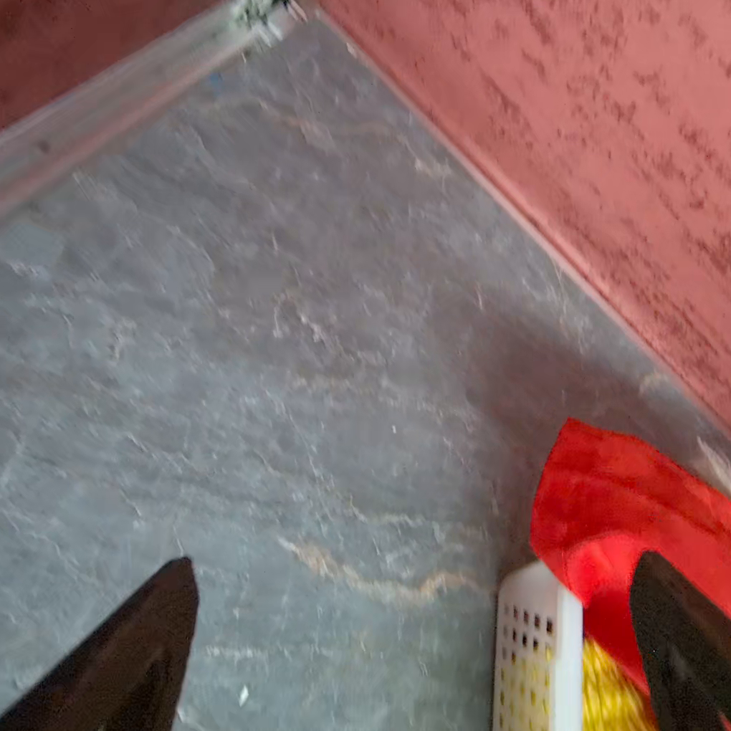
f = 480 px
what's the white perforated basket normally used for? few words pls Holding or storing items
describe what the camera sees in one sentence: A grey, marble-look surface with pale veins meets a mottled pinkish-red wall, with a white perforated basket holding red fabric and something yellow at the lower right and dark gripper tips at the bottom edge.
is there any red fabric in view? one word Yes
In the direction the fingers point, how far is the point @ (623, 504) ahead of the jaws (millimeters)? 99 millimetres.
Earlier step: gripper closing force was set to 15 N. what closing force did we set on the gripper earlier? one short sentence The gripper closing force was set to 15 N.
